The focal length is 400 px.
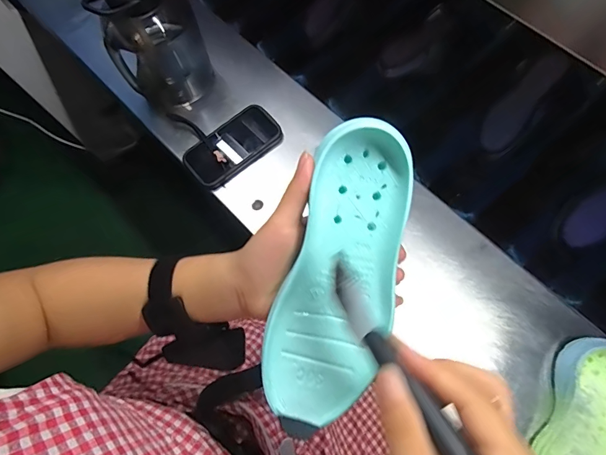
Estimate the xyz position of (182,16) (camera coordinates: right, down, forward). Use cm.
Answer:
(-17.6, -30.8, 58.7)

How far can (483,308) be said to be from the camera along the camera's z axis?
1.826 ft

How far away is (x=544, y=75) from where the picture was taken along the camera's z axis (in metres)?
0.654

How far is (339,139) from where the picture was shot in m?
0.261

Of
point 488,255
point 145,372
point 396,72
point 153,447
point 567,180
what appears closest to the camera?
point 153,447

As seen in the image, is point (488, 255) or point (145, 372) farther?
point (488, 255)

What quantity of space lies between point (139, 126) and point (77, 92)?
228 millimetres

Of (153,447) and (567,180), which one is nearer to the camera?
(153,447)

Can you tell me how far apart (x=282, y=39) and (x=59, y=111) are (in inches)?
32.31

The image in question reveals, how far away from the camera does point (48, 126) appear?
4.270ft

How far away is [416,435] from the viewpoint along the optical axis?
18.4 centimetres

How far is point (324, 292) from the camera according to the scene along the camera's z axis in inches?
11.33

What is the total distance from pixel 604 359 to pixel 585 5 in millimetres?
501

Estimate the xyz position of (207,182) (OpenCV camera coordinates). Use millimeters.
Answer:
(-147, -70, 622)

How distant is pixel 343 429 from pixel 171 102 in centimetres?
58.3

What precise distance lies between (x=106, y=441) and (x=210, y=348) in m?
0.111

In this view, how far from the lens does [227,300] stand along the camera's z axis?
0.972 feet

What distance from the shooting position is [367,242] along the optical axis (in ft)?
0.925

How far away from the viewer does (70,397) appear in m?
0.245

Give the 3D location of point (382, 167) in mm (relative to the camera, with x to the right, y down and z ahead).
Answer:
(54, -41, 277)

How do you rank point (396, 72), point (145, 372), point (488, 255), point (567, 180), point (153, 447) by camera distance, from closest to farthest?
point (153, 447) < point (145, 372) < point (488, 255) < point (396, 72) < point (567, 180)

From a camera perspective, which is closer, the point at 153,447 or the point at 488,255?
the point at 153,447

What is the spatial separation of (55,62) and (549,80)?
3.674ft
